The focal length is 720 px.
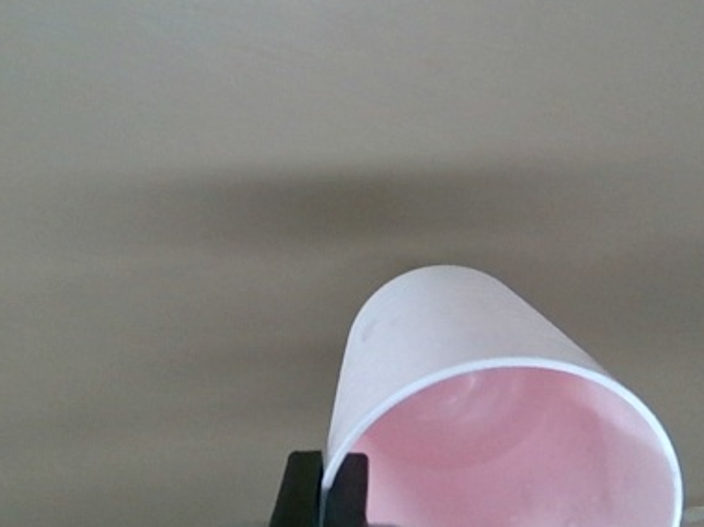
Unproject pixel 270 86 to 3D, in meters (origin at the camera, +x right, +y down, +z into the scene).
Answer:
(-0.033, -0.072, 0.289)

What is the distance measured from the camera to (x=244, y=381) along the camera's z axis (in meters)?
0.33

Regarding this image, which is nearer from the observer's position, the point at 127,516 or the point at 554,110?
the point at 554,110

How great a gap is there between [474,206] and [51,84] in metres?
0.18

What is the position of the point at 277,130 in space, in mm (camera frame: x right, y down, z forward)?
(-30, -55, 294)

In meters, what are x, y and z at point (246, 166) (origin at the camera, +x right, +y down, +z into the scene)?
(-0.044, -0.041, 0.298)

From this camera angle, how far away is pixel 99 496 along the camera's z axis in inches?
13.37

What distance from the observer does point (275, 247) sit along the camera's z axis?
1.013 feet

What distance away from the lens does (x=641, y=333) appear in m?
0.33

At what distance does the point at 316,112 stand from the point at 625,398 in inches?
7.55

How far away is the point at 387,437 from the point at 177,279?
0.13m

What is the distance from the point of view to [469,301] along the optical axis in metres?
0.18

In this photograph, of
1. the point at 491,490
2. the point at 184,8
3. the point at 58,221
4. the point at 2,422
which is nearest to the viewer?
the point at 491,490

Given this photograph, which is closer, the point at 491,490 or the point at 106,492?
the point at 491,490

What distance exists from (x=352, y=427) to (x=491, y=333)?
0.119 feet

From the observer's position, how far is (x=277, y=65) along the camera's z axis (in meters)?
0.29

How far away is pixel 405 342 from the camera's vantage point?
16.3cm

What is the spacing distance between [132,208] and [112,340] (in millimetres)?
60

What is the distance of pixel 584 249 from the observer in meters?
0.32

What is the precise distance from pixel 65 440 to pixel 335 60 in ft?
0.68

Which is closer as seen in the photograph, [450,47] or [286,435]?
[450,47]

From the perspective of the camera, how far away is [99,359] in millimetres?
320

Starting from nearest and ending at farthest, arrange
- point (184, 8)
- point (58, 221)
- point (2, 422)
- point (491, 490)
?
1. point (491, 490)
2. point (184, 8)
3. point (58, 221)
4. point (2, 422)
